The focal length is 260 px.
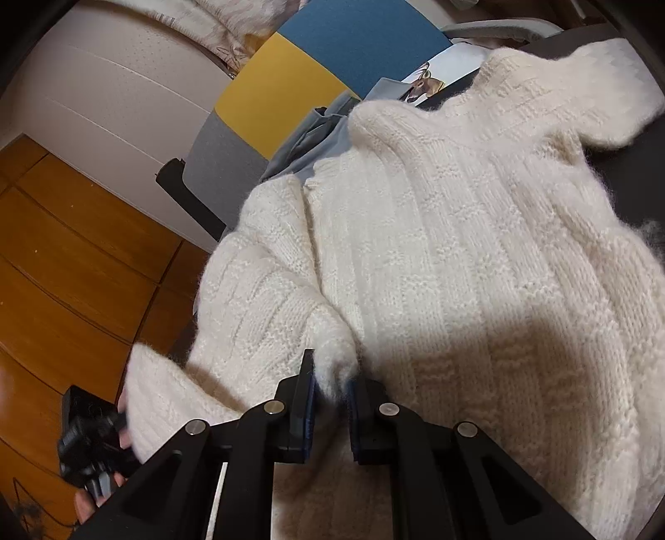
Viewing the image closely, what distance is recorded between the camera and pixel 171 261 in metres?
1.324

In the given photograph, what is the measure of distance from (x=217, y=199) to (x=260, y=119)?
40.6 cm

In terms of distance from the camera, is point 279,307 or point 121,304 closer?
point 279,307

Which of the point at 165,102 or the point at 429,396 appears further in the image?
the point at 165,102

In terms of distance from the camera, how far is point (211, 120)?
2.422 ft

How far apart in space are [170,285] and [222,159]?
0.818m

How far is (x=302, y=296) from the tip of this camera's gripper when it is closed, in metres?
0.041

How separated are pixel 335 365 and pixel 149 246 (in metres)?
1.614

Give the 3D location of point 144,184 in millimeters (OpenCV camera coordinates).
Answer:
(-1109, -639, 1111)

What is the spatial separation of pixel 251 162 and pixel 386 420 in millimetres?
957

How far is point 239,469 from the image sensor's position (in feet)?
0.165

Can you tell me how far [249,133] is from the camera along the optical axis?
74.2 centimetres

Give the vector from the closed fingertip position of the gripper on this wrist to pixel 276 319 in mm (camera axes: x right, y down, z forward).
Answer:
(-32, -21, 11)

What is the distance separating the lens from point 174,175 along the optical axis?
0.994 metres

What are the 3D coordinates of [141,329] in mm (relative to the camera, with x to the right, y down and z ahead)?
(-975, 188, 1032)

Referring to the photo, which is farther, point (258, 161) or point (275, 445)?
point (258, 161)

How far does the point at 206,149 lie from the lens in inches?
32.24

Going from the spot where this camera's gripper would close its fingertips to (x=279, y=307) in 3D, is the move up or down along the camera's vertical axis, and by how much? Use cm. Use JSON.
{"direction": "up", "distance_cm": 2.8}

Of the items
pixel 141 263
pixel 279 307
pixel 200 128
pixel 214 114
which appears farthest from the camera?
pixel 141 263

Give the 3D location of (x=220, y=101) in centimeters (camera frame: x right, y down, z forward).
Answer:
(-41.5, -70.8, 68.6)

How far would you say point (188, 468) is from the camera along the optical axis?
47 millimetres

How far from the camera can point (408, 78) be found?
1.540 feet

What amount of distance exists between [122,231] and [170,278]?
454 millimetres

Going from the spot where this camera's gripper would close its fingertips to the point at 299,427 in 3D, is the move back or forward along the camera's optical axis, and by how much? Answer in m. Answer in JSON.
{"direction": "back", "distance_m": 0.057}

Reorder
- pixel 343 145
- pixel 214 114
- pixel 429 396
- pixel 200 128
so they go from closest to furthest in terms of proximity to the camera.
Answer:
pixel 429 396 → pixel 343 145 → pixel 214 114 → pixel 200 128

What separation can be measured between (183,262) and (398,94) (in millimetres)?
1460

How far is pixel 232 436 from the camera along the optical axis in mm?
68
